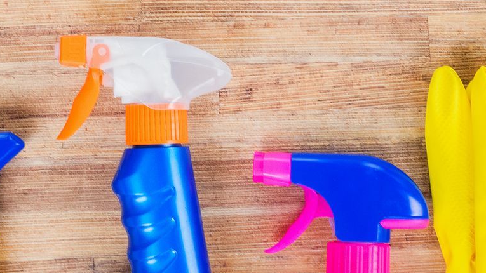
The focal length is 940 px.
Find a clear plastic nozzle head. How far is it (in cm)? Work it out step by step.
Position in the image: (139, 72)
Edge pixels: (61, 63), (232, 73)
Apparent span = sqrt((232 - 61)^2 + (73 - 63)^2) = 171 px
Actual span: about 10.3 cm
Distance from the camera = focal length * actual span / apparent span = 940 * 10.3 / 171 = 56.6 cm
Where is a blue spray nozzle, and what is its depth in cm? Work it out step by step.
Position in the image: (345, 193)
Edge pixels: (253, 172), (428, 214)
Apparent span = sqrt((428 - 253)^2 + (214 - 172)^2) = 180 px
Actual span: about 10.8 cm
Distance from the camera = focal length * actual span / apparent span = 940 * 10.8 / 180 = 56.4 cm
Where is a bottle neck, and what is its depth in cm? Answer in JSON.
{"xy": [164, 230], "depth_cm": 56.5}
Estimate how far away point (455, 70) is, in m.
0.617
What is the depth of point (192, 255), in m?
0.571
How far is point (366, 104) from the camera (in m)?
0.612
